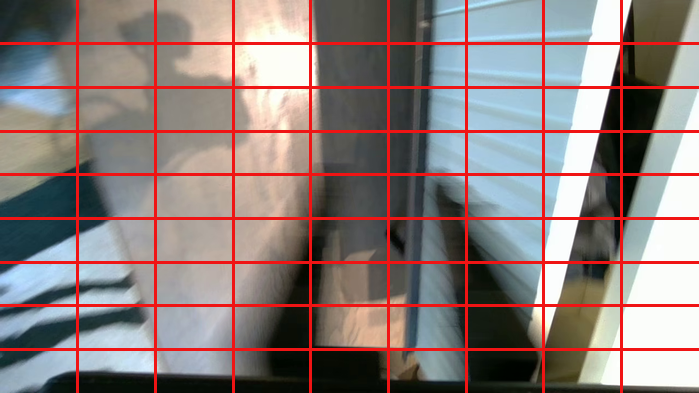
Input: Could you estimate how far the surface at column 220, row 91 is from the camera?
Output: Roughly 50.7 centimetres.
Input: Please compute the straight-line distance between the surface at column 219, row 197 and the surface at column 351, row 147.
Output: That's roughly 22.9 centimetres.
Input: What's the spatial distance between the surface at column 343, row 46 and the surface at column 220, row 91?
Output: About 19.4 centimetres.
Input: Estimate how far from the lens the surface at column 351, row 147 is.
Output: Around 58.7 centimetres.
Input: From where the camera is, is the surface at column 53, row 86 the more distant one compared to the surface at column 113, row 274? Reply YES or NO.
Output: NO
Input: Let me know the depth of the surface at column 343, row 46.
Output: Roughly 52.8 centimetres from the viewpoint.
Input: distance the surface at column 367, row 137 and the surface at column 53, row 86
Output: Straight line: 43.5 centimetres.
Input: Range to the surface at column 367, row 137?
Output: The surface at column 367, row 137 sits about 58.6 centimetres away.
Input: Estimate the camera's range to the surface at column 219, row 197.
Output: I'd say 56.2 centimetres.
